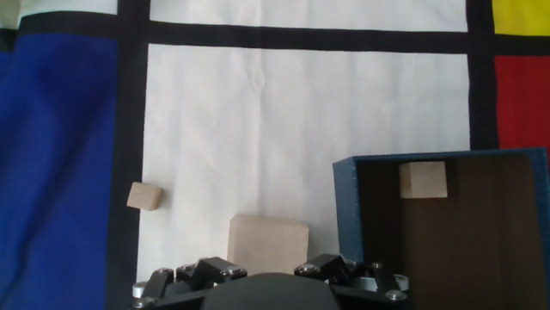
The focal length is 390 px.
[request] I'd like to know the width of the smaller tan block near (143, 196). Tell me briefly.
[reply] Just about 2.3 centimetres.
